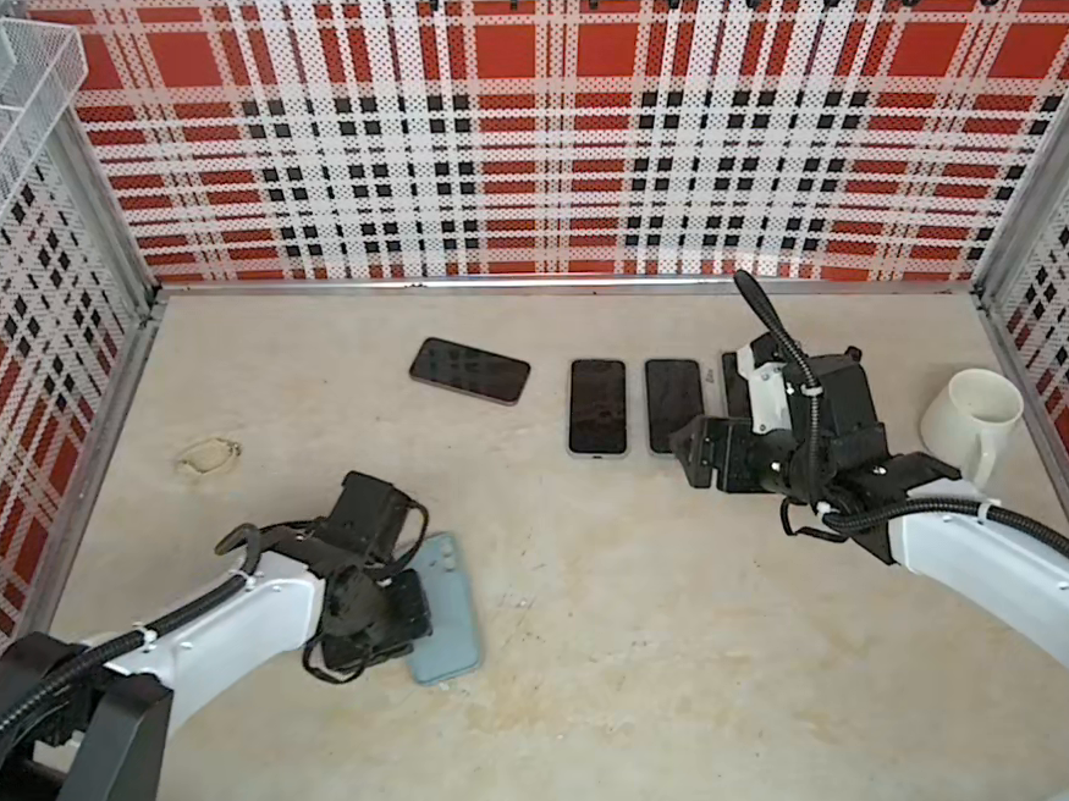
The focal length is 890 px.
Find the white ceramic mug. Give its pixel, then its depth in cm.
(969, 424), 99.1 cm
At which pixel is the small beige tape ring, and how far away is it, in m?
(211, 454), 1.056 m
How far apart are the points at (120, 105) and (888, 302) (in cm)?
101.8
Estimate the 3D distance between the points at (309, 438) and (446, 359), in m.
0.193
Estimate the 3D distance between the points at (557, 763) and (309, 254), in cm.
75.4
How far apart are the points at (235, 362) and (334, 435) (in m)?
0.186
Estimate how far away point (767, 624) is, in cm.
93.8
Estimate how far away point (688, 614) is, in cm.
93.6
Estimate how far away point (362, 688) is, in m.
0.893
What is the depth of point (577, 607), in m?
0.948
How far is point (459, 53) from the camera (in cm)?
101.1
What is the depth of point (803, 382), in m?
0.707
